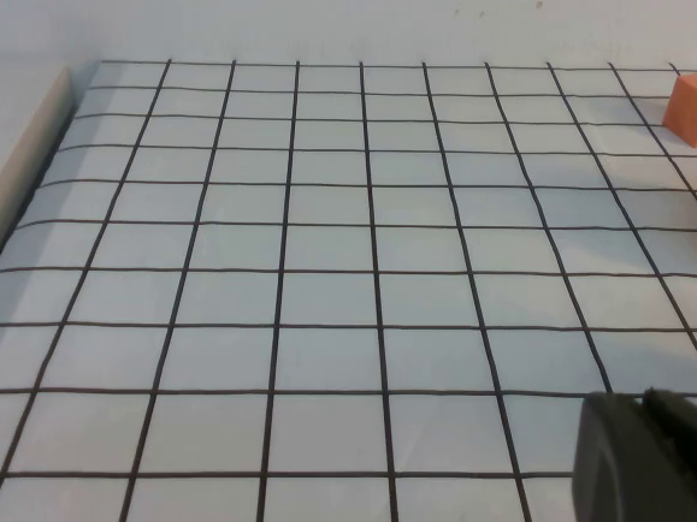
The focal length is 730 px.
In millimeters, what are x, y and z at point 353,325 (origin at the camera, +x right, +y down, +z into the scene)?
(2, 30, 336)

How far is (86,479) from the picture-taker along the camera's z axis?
27.2cm

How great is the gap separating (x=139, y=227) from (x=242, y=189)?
6.3 cm

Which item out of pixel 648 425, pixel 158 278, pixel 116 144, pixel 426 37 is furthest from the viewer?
pixel 426 37

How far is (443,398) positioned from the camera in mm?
304

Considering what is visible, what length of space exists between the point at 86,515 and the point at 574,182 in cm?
31.6

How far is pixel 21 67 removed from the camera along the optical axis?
1.743ft

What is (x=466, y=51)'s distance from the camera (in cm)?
55.0

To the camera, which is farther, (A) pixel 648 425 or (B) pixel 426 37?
(B) pixel 426 37

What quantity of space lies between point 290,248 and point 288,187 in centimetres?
5.7

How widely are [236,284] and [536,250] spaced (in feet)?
0.510

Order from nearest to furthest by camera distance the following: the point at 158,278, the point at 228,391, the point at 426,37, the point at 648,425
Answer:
the point at 648,425 < the point at 228,391 < the point at 158,278 < the point at 426,37

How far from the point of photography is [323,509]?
0.264m

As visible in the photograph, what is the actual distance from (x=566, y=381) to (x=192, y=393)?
158 mm

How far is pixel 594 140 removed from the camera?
1.552ft

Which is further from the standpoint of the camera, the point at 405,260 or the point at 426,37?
the point at 426,37

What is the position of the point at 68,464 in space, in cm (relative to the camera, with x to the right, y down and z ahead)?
(-10.4, 7.6, 27.6)

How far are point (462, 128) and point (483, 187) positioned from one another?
70 mm

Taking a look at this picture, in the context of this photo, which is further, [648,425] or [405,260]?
[405,260]

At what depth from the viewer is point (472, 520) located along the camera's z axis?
262 mm

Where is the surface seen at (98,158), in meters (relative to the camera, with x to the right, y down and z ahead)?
(-0.150, -0.062, 0.443)

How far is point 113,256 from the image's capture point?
370mm

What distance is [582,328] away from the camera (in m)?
0.337
